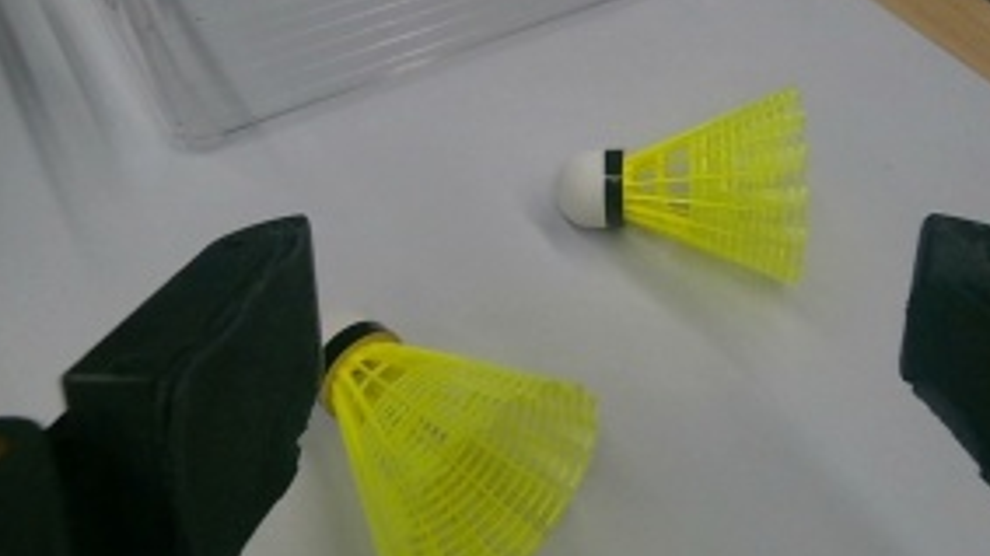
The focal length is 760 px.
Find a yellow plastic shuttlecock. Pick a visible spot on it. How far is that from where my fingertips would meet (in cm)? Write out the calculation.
Where the fingertips would meet: at (603, 264), depth ≈ 11.2 cm
Yellow plastic shuttlecock: at (708, 187), depth ≈ 22.9 cm
Forward = object depth − fingertip depth = 22.9 − 11.2 = 11.7 cm
Right of the fingertips ≈ 4.1 cm
Down from the fingertips ≈ -1.5 cm
Total distance = √(forward² + right² + down²) = √(11.7² + 4.1² + (-1.5)²) = 12.5 cm
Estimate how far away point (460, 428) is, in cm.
17.4
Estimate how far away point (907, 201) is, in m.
0.292
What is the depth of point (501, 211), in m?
0.264
